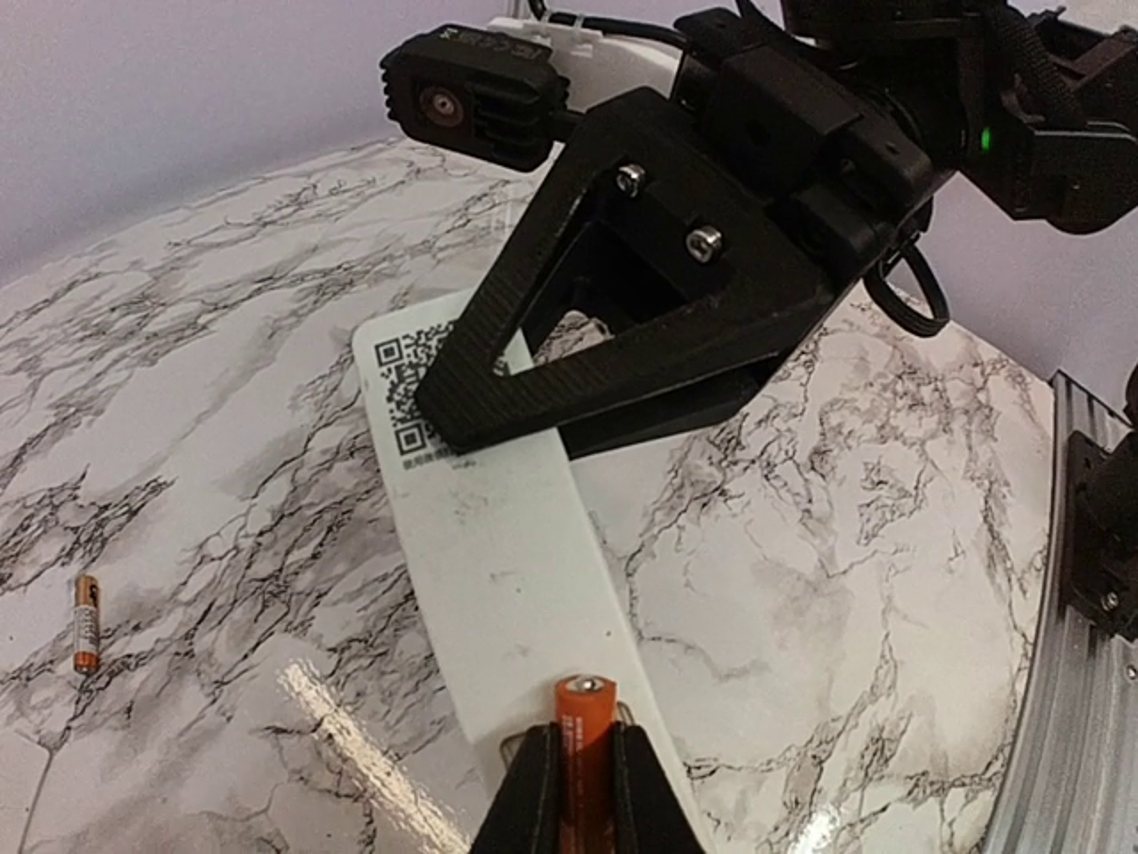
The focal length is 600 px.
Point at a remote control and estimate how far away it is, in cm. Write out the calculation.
Position in the image: (507, 588)
Edges: (427, 632), (606, 562)
Size in the image = √((606 - 427)² + (632 - 562)²) = 192 px
Real size ≈ 3.5 cm
Depth = focal length · real size / size in the image = 600 · 3.5 / 192 = 10.9 cm
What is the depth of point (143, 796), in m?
0.147
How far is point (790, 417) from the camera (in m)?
0.341
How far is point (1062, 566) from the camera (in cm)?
28.5
